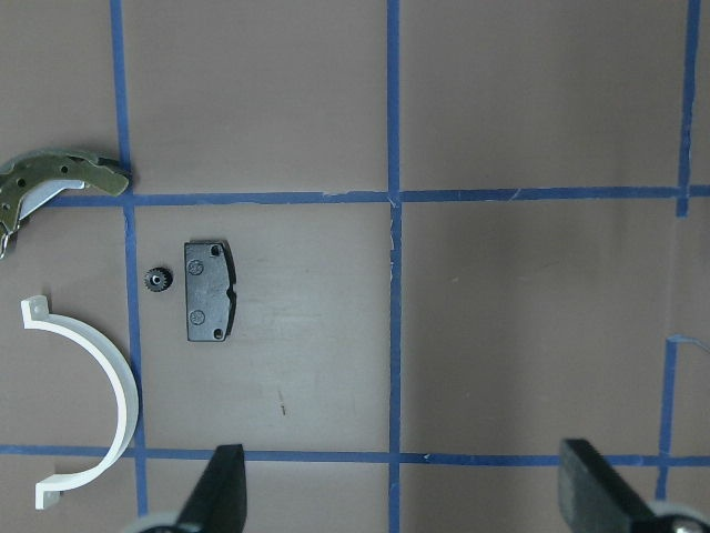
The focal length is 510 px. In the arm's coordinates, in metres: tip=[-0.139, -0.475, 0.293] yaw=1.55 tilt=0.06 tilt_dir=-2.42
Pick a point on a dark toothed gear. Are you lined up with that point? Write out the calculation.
Dark toothed gear: pixel (159, 278)
Spot straight below the gripper: (388, 309)
Offset right in the picture ≈ -0.206 m
Offset up in the picture ≈ 0.032 m
Picture right, in the arm's axes = (cos(yaw), sin(yaw)) = (cos(1.55), sin(1.55)) = (0.021, 1.000)
Picture up, in the arm's axes = (-sin(yaw), cos(yaw)) = (-1.000, 0.021)
Move = offset right × picture right + offset up × picture up = -0.206 × (0.021, 1.000) + 0.032 × (-1.000, 0.021) = (-0.036, -0.205) m
Target = tip + move = (-0.139, -0.475) + (-0.036, -0.205) = (-0.175, -0.680) m
Length of the move = √((-0.036)² + (-0.205)²) = 0.208 m
Lined up (within 0.02 m)? 0.208 ≥ 0.02, so no
